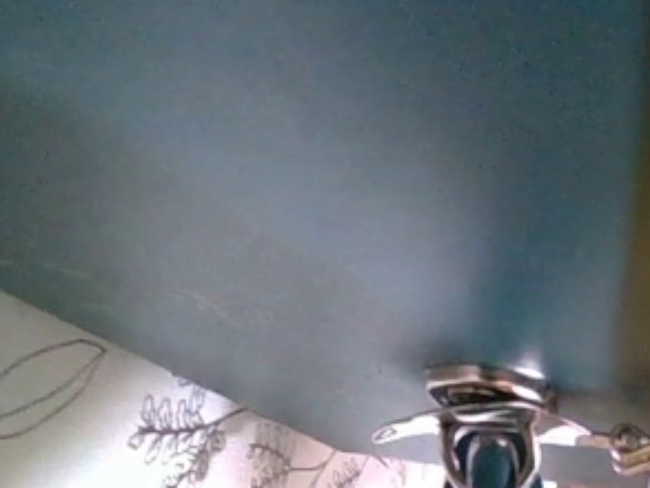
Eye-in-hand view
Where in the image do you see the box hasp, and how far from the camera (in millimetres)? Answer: (484,389), 88 mm
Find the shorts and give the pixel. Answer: not in the image
